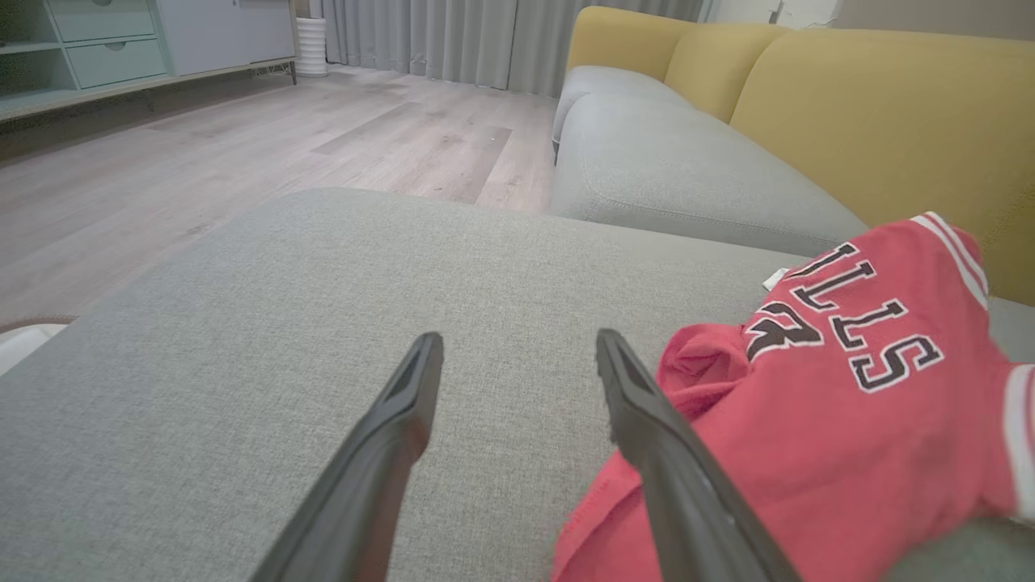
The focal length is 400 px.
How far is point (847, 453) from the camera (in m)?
0.18
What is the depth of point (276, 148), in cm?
159.6
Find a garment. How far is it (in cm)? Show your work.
Location: (840, 403)
Edge pixels: (796, 269), (922, 541)
Size in pixels = √((922 - 796)² + (541 - 269)²) = 300 px
Real size ≈ 17.0 cm
Depth = focal length × real size / size in pixels = 400 × 17.0 / 300 = 22.7 cm
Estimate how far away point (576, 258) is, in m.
0.37
